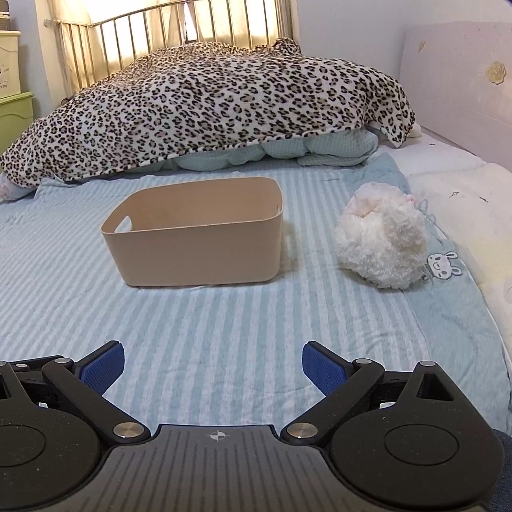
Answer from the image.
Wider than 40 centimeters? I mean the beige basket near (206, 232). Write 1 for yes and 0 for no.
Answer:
0
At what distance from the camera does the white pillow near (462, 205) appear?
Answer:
46.0 centimeters
